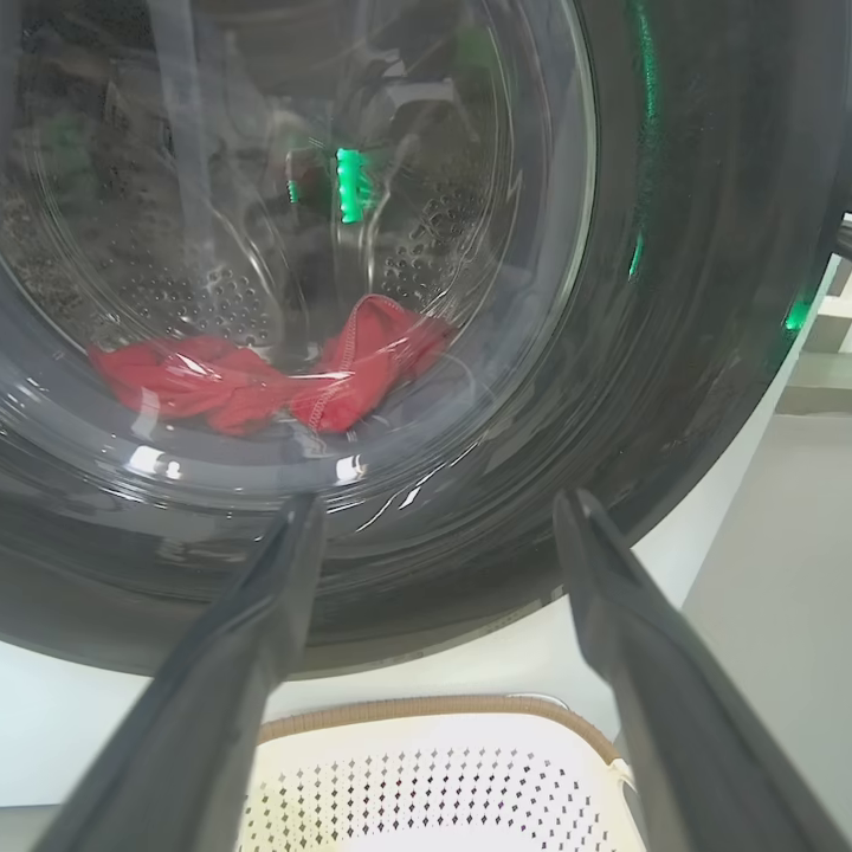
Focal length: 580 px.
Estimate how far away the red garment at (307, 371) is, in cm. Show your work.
Real span ≈ 19.4 cm
Edge pixels: (127, 406), (445, 346)
Span in the image = √((445 - 127)² + (406 - 346)²) = 324 px
Depth = focal length × real span / span in the image = 580 × 19.4 / 324 = 34.7 cm
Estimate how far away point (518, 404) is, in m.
0.304
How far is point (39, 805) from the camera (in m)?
0.441
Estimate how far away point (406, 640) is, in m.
0.329
